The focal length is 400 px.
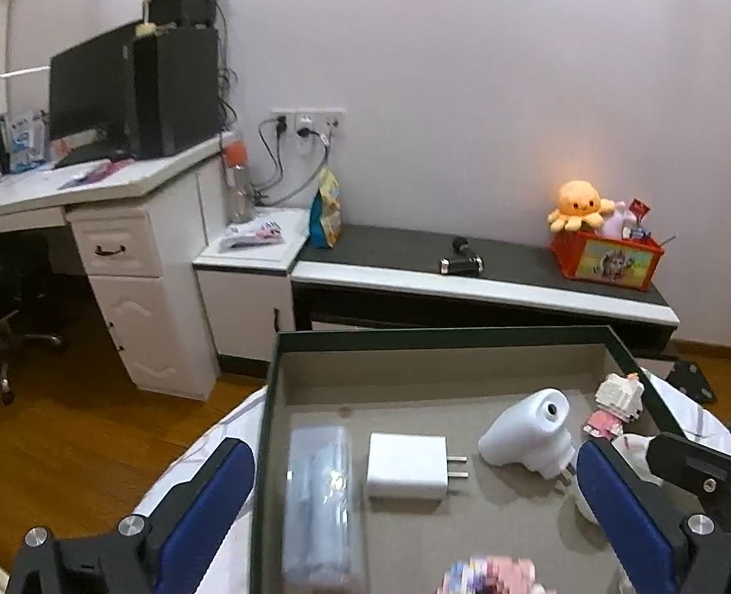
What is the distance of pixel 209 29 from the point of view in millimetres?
919

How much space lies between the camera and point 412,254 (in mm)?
1171

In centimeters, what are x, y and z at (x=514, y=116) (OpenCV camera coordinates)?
(43.9, -56.6, 106.4)

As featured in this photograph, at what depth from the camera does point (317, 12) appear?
972 millimetres

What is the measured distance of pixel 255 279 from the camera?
3.487 feet

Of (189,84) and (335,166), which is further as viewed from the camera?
(335,166)

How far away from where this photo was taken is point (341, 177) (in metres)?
1.263

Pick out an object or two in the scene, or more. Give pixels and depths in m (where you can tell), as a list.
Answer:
- blue clear case [319, 508]
- monitor [94, 85]
- white charger [408, 466]: 0.225 m
- dark-rimmed tray [440, 336]: 0.292 m

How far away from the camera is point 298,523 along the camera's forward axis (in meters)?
0.160

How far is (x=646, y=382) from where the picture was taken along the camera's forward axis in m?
0.242

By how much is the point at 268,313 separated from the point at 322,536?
1.011 metres

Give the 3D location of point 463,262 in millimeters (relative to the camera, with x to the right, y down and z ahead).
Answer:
(267, -97, 1063)

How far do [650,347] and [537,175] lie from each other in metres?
0.666

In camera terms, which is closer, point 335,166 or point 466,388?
point 466,388

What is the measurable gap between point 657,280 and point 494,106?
93.4 cm

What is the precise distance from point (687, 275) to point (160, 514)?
1.756 metres

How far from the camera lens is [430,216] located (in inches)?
50.67

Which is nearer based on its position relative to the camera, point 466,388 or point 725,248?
point 466,388
